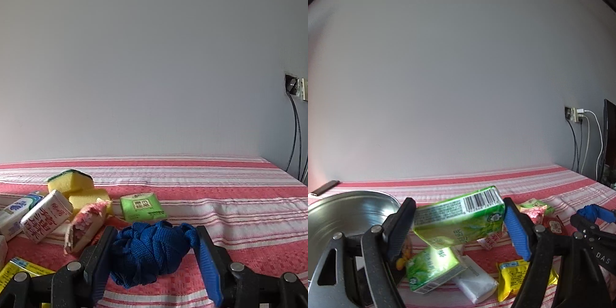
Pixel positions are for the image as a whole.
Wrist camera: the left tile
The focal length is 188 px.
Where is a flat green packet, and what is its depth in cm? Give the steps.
Position in the image: (141, 206)
Endpoints: (121, 209), (161, 205)
Apparent size = sqrt((161 - 121)^2 + (209 - 205)^2) = 40 px
Actual size: about 4.8 cm
Depth = focal length * actual size / apparent size = 188 * 4.8 / 40 = 22.6 cm
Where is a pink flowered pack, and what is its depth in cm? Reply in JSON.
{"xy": [86, 224], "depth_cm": 16.3}
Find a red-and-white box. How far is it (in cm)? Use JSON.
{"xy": [46, 215], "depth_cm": 18.0}
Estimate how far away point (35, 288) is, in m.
0.059
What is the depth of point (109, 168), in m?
0.443
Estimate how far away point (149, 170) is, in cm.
41.8
